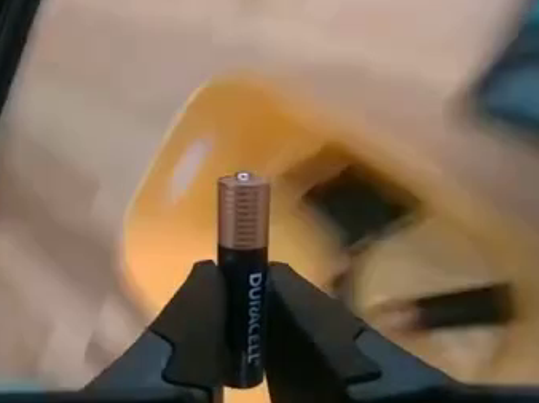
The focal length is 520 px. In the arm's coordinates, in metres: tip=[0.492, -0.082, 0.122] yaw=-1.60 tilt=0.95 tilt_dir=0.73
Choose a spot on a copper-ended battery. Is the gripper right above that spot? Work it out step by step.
Copper-ended battery: pixel (244, 190)
Spot straight below the gripper: (444, 310)
Offset right in the picture ~ 0.012 m, ignoring height (the point only appears left of the landing spot because of the viewpoint)
Offset up in the picture ~ 0.016 m
Picture right, in the arm's axes = (cos(yaw), sin(yaw)) = (cos(-1.60), sin(-1.60)) = (-0.029, -1.000)
Picture up, in the arm's axes = (-sin(yaw), cos(yaw)) = (1.000, -0.029)
Move = offset right * picture right + offset up * picture up = 0.012 * (-0.029, -1.000) + 0.016 * (1.000, -0.029) = (0.016, -0.012) m
Target = tip + move = (0.492, -0.082) + (0.016, -0.012) = (0.508, -0.094) m
Distance to move = sqrt(0.016**2 + (-0.012)**2) = 0.02000 m
Lined up (within 0.02 m)? 0.02000 >= 0.02, so no
